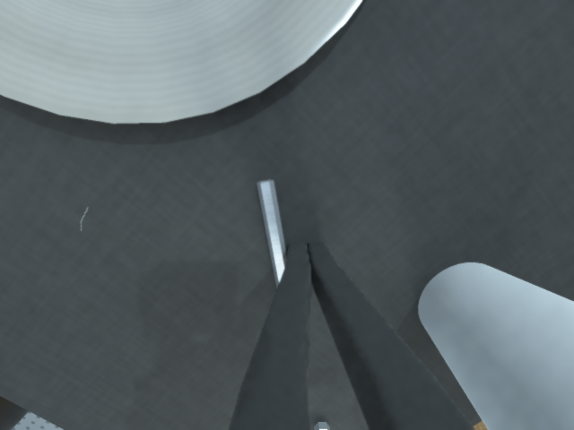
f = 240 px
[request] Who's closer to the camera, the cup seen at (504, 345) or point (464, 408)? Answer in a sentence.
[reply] From the camera's viewpoint, the closer of the cup seen at (504, 345) and point (464, 408) is the cup seen at (504, 345).
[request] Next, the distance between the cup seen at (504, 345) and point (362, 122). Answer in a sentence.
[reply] Point (362, 122) lies at a distance from the cup seen at (504, 345) of about 106 millimetres.
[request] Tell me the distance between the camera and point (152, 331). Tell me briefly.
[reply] The scene depth at point (152, 331) is 144 millimetres.
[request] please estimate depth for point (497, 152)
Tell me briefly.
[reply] Point (497, 152) is at a depth of 121 millimetres.
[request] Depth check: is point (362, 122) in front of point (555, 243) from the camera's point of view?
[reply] yes
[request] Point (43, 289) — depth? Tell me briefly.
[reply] Point (43, 289) sits 134 millimetres from the camera.
